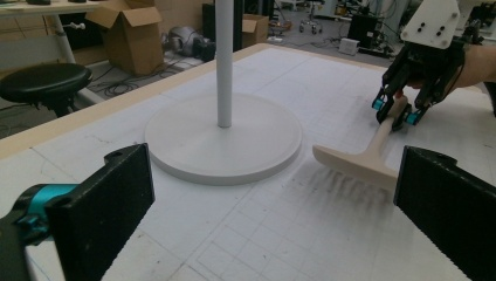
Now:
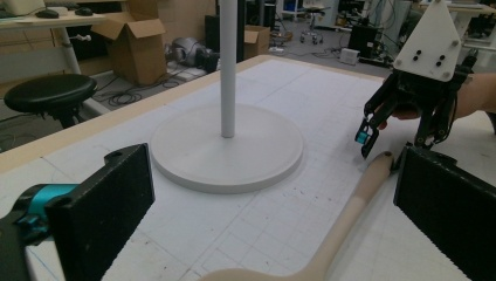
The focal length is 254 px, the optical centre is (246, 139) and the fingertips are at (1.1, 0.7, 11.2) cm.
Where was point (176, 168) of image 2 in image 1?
[170, 158]
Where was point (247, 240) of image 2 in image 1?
[244, 233]
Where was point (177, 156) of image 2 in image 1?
[172, 146]
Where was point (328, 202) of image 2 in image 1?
[327, 193]
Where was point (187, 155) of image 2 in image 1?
[183, 145]
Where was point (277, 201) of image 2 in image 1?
[275, 193]
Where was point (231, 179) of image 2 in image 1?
[227, 170]
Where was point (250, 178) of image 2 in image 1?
[248, 169]
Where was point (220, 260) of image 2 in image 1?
[216, 254]
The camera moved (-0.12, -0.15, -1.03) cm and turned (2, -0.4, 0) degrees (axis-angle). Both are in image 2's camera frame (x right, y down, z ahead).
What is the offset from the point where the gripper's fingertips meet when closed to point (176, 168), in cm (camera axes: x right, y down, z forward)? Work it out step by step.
In image 1: (170, 158)
Lens distortion: small
With the camera's turn undone = (170, 158) rotated by (-2, 0.4, 0) degrees = (172, 167)
Shift in x = 172 - 176 = -4 px, too small to triangulate
Estimated depth ≈ 28.8 cm
Right of the camera = (x - centre x) * depth / focal length = (176 - 246) * 28.8 / 254 = -7.9 cm
Down from the camera = (y - centre y) * depth / focal length = (168 - 139) * 28.8 / 254 = 3.3 cm
From the fingertips = (right, down, depth) - fingertips = (-7.9, 3.3, 28.8) - (1.1, 0.7, 11.2) = (-9.0, 2.6, 17.6) cm
Would closing now pinch that exact spot? no
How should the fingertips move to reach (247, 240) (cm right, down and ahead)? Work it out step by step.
In image 1: (244, 233)
Lens distortion: small
With the camera's turn undone = (244, 233) rotated by (-2, 0.4, 0) degrees = (246, 243)
Shift in y = 243 - 240 = 3 px, too small to triangulate
Estimated depth ≈ 22.3 cm
Right of the camera = (x - centre x) * depth / focal length = (247 - 246) * 22.3 / 254 = 0.1 cm
Down from the camera = (y - centre y) * depth / focal length = (240 - 139) * 22.3 / 254 = 8.9 cm
From the fingertips = (right, down, depth) - fingertips = (0.1, 8.9, 22.3) - (1.1, 0.7, 11.2) = (-1.0, 8.2, 11.1) cm
Would closing now pinch that exact spot? no
